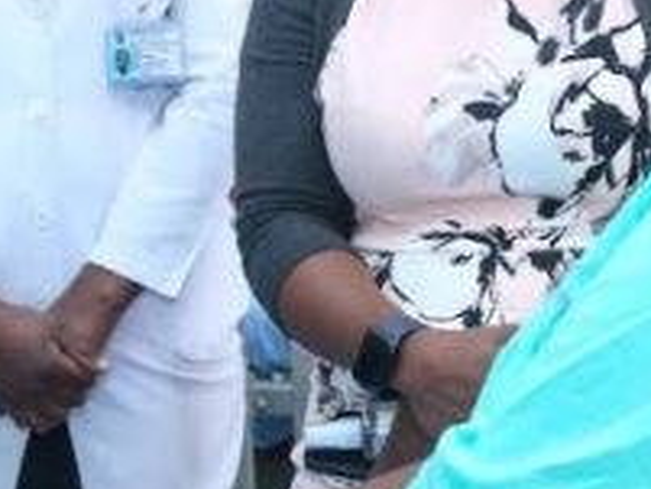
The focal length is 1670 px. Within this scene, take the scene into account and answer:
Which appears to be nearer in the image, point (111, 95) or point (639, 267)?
point (639, 267)

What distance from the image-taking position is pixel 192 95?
78.7 inches

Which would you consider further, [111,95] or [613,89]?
[111,95]

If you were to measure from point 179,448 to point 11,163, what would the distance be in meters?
0.39

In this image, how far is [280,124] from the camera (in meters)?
1.53

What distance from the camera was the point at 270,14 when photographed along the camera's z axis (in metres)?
1.55

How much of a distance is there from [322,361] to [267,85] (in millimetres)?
257

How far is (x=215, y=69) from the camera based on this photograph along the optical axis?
2.00 metres

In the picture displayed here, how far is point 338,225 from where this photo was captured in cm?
155

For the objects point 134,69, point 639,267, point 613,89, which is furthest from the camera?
point 134,69

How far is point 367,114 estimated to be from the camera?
146cm

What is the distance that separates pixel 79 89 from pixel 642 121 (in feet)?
2.69

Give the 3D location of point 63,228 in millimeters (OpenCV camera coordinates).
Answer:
(-308, -21, 2013)

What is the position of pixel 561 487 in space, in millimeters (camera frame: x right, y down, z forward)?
(108, 110, 758)

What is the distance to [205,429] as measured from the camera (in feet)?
6.71

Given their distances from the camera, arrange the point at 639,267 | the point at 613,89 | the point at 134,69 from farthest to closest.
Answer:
the point at 134,69 > the point at 613,89 > the point at 639,267

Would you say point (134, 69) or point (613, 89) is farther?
point (134, 69)

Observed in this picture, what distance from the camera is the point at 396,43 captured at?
1.47 meters

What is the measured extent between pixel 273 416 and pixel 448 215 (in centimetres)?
237

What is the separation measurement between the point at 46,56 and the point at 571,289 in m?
1.30

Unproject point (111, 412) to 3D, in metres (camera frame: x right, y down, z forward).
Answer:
(-0.25, 0.20, 2.01)

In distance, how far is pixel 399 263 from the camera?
1482mm

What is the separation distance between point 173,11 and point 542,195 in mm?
718
